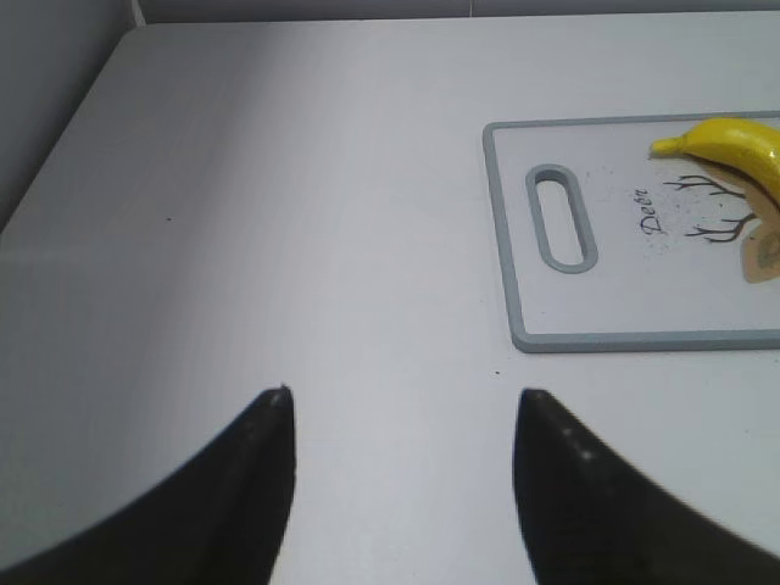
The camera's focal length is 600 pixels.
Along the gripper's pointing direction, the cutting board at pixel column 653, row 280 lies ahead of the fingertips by 28.3 centimetres.
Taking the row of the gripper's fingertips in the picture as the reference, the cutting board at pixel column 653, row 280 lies above it.
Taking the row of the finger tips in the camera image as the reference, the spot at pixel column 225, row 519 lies below it.
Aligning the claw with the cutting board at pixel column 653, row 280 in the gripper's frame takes 17.4 centimetres right and 7.5 centimetres down.
